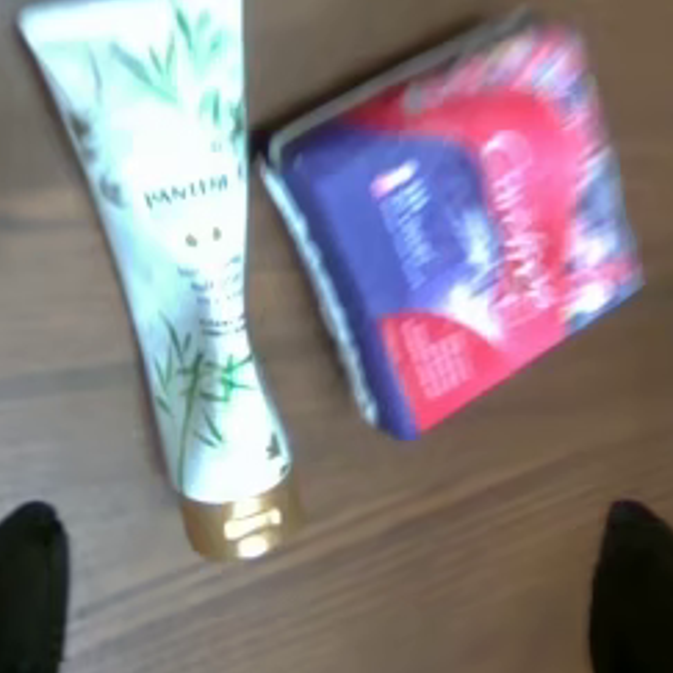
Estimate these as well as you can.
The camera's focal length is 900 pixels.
If the blue-and-red Carefree liner pack at (x=441, y=175) had been mistakenly moved to exactly where the white Pantene tube at (x=134, y=48) is, which way would it need to go back in the image, left or right? right
Which side of centre would the white Pantene tube at (x=134, y=48) appear on in a copy of this photo wrongly mirrored left-to-right once, right or left? right
After flipping this image so top swaps with bottom, is the blue-and-red Carefree liner pack at (x=441, y=175) on the left or right? right
